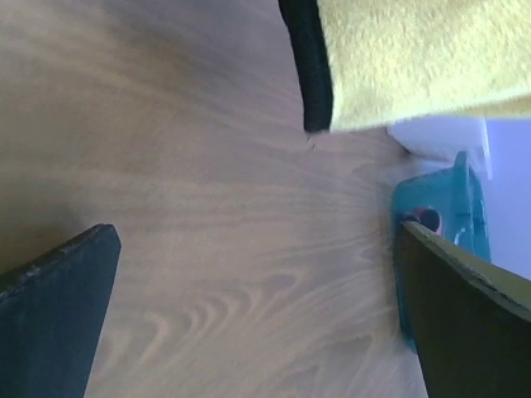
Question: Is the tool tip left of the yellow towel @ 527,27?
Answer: yep

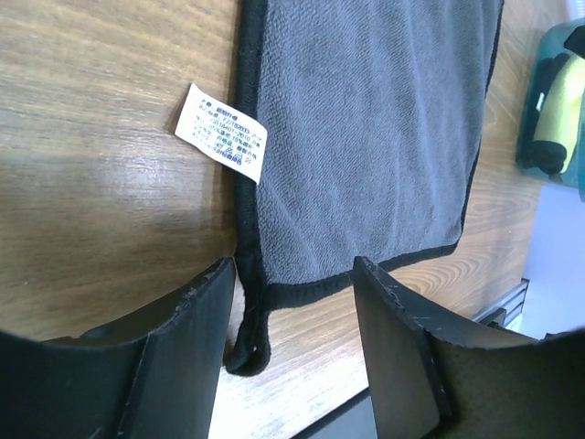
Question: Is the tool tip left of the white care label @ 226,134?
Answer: nope

